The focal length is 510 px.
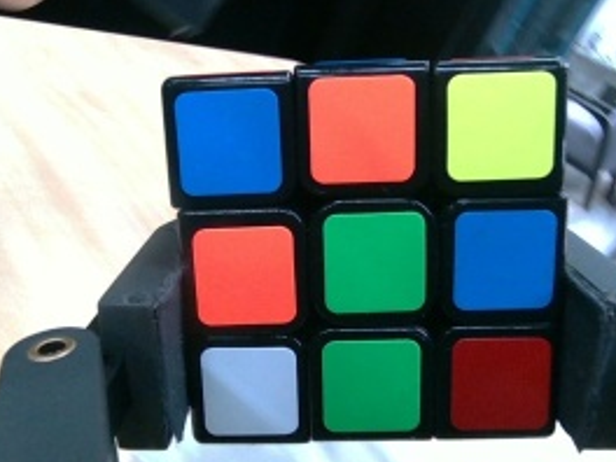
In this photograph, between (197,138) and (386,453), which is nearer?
(197,138)

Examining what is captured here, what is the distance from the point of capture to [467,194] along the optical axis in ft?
0.247

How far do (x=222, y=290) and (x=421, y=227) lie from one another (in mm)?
32

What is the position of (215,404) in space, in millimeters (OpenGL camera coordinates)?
(-15, -28, -83)

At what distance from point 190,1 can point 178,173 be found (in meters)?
0.112

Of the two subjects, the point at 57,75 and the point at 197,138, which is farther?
the point at 57,75

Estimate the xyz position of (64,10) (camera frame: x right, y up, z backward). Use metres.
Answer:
(-0.468, 0.424, -0.966)

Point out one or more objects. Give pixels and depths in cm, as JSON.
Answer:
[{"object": "cube", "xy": [367, 253], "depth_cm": 7.7}]

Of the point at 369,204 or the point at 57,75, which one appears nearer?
the point at 369,204

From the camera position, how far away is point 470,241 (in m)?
0.076

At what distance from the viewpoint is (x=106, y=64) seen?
41.2 cm

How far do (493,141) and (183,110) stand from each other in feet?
0.150

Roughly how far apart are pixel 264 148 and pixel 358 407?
0.144ft

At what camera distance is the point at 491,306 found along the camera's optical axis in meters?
0.079

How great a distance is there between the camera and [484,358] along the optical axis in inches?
3.14

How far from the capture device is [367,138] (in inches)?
2.89

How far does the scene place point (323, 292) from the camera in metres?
0.079

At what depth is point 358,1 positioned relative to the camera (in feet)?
4.632
